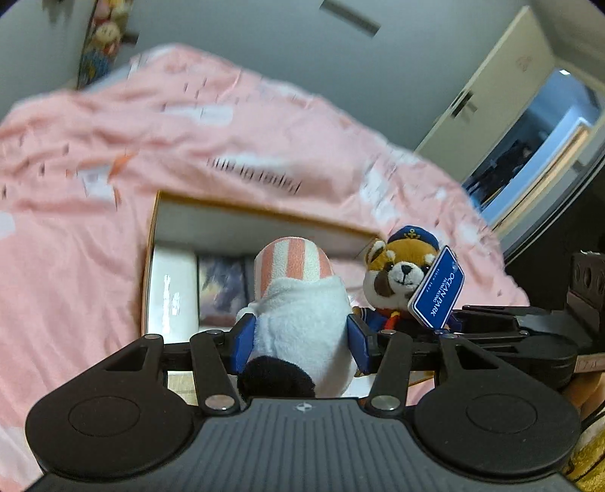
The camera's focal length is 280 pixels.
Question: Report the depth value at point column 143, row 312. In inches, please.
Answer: 7.2

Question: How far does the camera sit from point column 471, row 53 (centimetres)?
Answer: 147.0

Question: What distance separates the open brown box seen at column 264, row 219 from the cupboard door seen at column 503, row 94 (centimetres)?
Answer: 241.6

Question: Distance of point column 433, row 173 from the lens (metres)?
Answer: 1.127

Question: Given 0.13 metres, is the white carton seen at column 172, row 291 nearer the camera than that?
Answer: no

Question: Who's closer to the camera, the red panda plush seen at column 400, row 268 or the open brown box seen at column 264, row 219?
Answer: red panda plush

